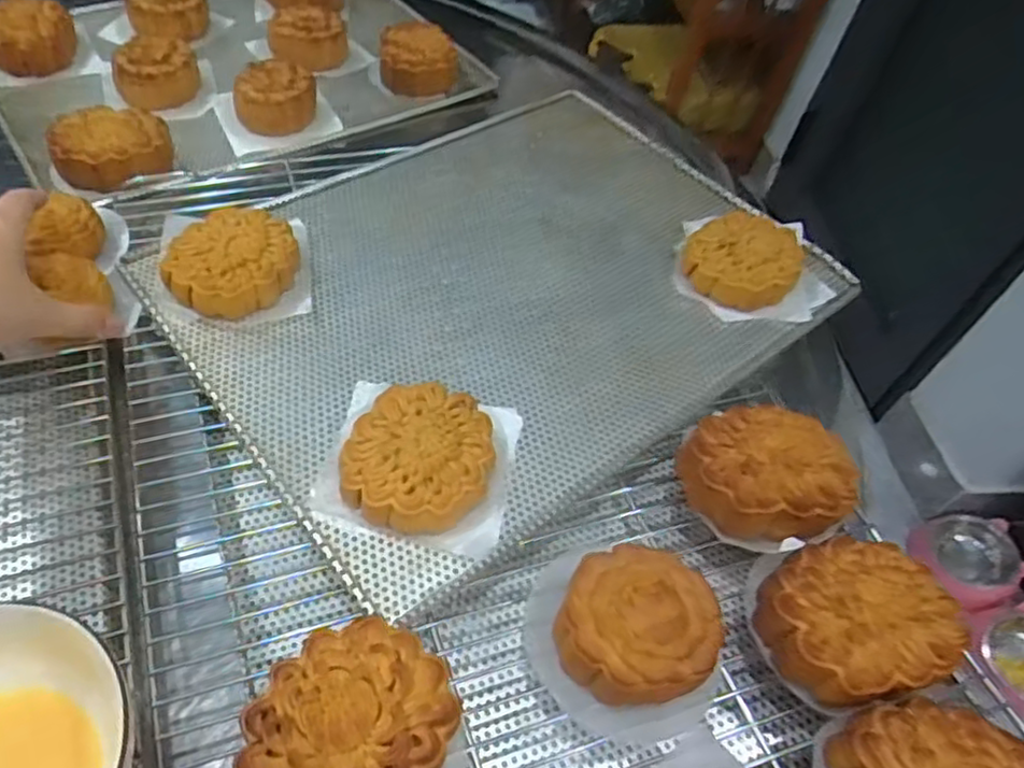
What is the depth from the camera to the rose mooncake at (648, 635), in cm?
33.9
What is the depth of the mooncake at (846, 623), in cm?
35.0
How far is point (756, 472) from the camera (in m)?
0.381
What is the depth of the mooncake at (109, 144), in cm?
58.5
